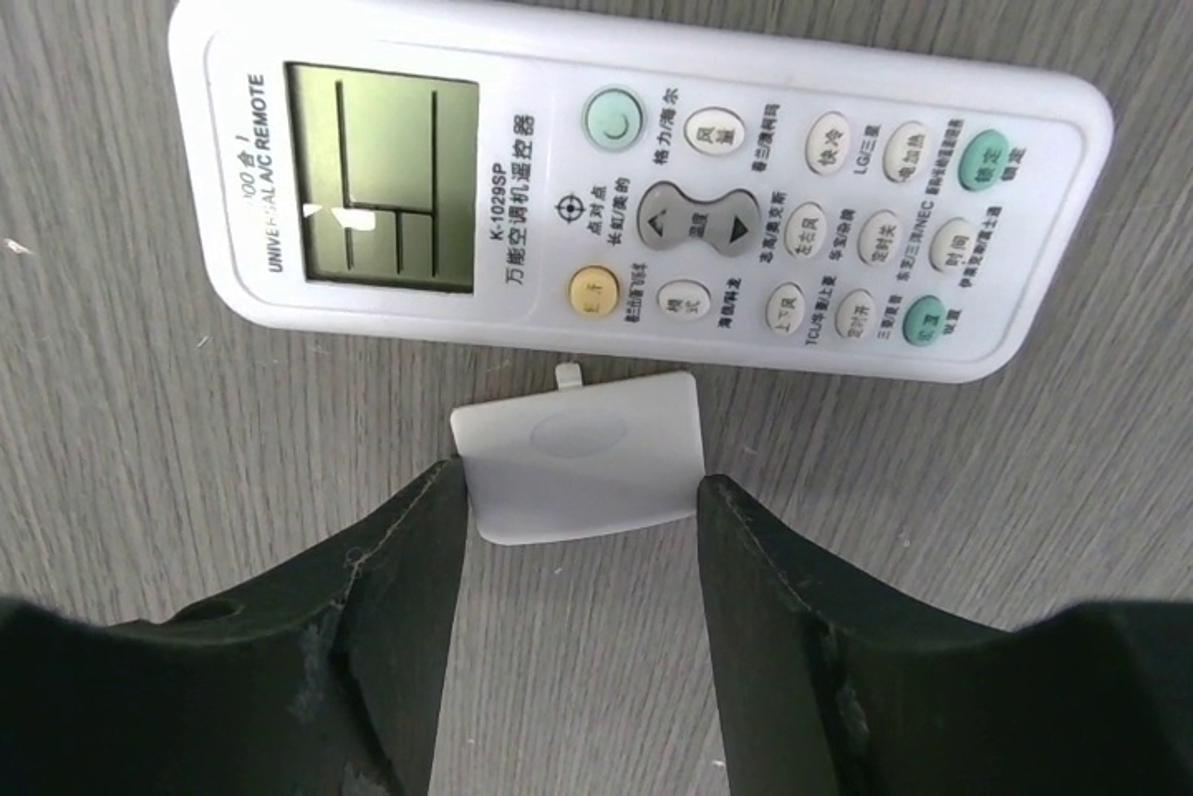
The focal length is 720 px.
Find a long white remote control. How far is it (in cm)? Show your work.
Pixel: (496, 174)
Endpoints: (187, 149), (1076, 222)
Apparent span = sqrt((1076 - 187)^2 + (222 - 149)^2) = 892 px
True span: about 12.9 cm
Distance from the camera = focal length * true span / apparent span = 720 * 12.9 / 892 = 10.4 cm
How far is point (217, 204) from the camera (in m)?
0.10
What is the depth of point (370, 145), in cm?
9.8
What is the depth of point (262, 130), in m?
0.10
